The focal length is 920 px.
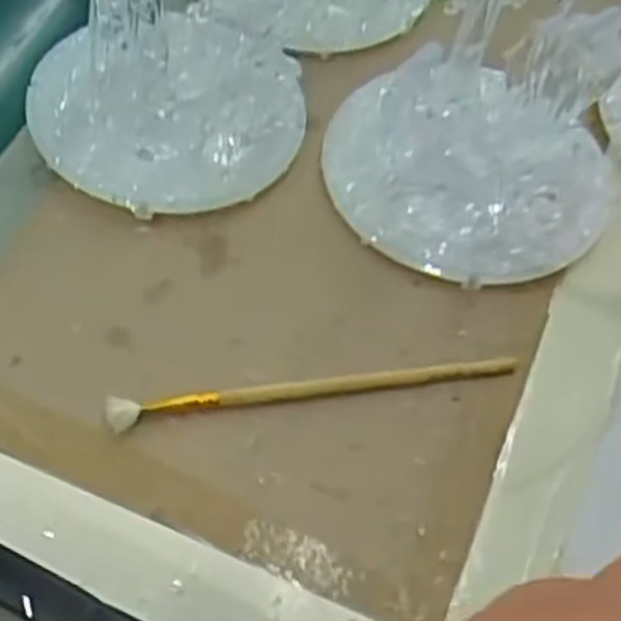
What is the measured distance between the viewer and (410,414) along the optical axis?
37.2cm

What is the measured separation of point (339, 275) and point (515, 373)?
0.084 metres

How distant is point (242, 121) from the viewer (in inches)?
17.03

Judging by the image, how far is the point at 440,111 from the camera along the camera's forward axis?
0.451m

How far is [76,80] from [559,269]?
23.5 cm

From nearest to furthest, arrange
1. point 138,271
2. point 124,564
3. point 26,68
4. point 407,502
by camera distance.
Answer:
point 124,564 < point 407,502 < point 138,271 < point 26,68

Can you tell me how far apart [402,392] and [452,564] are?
0.234 ft

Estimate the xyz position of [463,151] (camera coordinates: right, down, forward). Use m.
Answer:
(0.069, -0.072, 0.440)

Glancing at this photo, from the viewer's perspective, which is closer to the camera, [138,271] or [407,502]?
[407,502]

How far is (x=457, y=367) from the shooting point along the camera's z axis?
0.385 metres

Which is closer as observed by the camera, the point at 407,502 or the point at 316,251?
the point at 407,502

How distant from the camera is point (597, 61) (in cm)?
40.4

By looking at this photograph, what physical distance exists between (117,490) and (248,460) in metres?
0.052

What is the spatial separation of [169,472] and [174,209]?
0.417ft

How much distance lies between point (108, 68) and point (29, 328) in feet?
0.463

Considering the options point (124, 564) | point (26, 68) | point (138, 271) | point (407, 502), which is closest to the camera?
point (124, 564)

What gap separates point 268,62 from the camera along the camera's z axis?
421 millimetres

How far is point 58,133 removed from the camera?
418 mm

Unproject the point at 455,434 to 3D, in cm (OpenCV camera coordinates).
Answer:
(5.7, 4.9, 37.0)

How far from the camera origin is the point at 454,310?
40.4cm

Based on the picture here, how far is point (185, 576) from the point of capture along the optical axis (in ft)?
1.053

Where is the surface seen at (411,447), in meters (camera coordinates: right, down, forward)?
(0.039, 0.054, 0.364)
